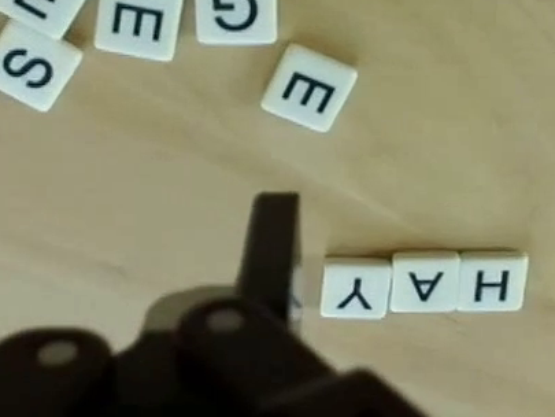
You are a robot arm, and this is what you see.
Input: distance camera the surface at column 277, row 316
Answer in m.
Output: About 0.127 metres
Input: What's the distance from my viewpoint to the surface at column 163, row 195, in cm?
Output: About 26.7 centimetres
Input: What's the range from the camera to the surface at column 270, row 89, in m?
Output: About 0.245 metres
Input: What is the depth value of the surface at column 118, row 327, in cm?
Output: About 29.3 centimetres
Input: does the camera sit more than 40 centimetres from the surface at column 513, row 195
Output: No
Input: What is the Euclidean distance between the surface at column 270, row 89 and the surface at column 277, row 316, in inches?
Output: About 4.9 inches
